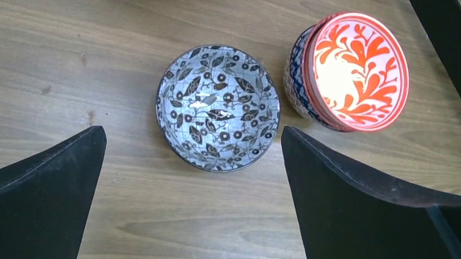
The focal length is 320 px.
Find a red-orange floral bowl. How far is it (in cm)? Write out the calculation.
Pixel: (356, 70)
Endpoints: (356, 13), (356, 131)
Apparent size = 131 − 13 = 118 px
Physical size ≈ 11.4 cm
Depth = focal length × physical size / apparent size = 320 × 11.4 / 118 = 30.9 cm
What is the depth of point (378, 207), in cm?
6.6
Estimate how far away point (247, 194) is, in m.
0.333
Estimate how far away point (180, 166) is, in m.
0.320
